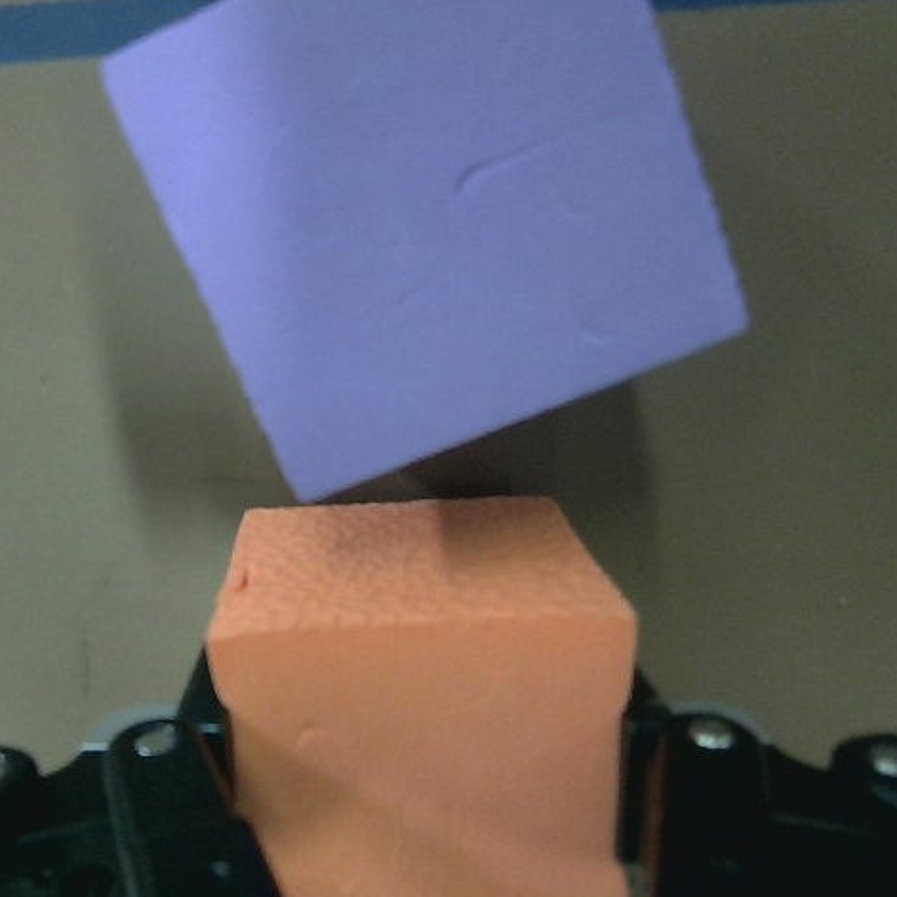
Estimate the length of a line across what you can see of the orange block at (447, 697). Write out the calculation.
True size ≈ 5.4 cm
Edges: (221, 697), (627, 697)
Size in the image = 627 - 221 = 406 px
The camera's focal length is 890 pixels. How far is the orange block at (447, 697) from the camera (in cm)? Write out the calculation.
Distance = focal length * true size / size in the image = 890 * 5.4 / 406 = 11.8 cm
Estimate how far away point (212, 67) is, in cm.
10.2
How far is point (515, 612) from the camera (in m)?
0.116
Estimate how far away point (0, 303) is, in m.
0.171
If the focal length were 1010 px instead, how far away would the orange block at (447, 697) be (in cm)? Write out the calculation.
Distance = focal length * true size / size in the image = 1010 * 5.4 / 406 = 13.4 cm
